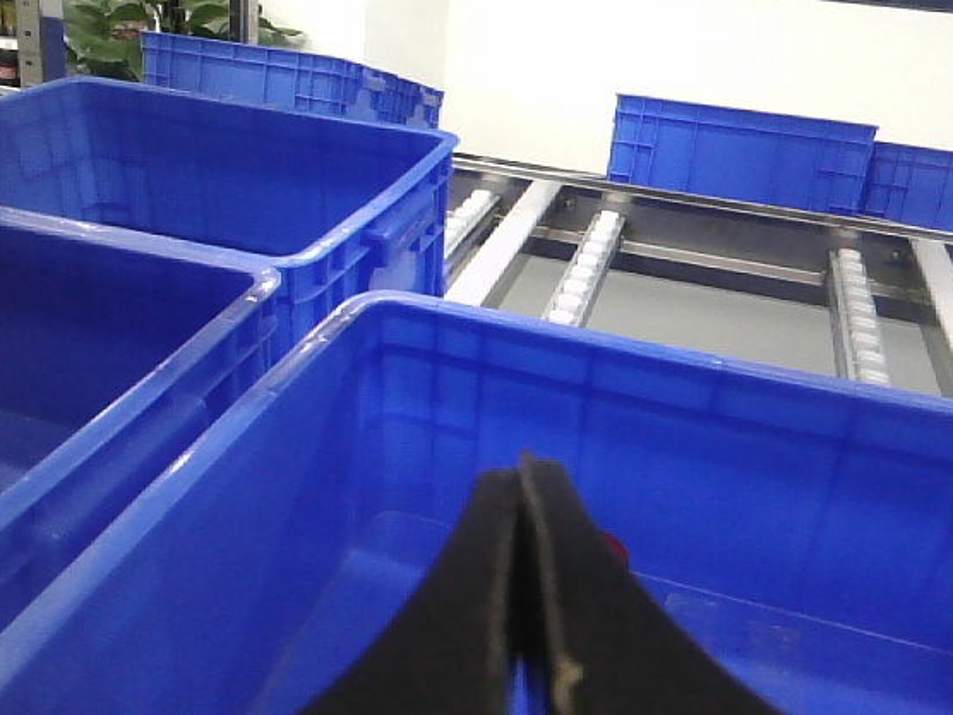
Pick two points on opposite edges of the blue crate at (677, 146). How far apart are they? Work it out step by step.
Physical size: about 41.8 cm
Edges: (614, 139), (865, 171)
Size in pixels = sqrt((865 - 614)^2 + (171 - 139)^2) = 253 px
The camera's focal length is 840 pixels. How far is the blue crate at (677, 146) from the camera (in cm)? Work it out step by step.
Depth = focal length * physical size / size in pixels = 840 * 41.8 / 253 = 138.8 cm
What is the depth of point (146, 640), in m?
0.33
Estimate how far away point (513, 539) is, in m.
0.09
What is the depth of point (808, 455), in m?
0.46
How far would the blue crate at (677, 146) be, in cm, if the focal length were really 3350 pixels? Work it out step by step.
Depth = focal length * physical size / size in pixels = 3350 * 41.8 / 253 = 553.5 cm
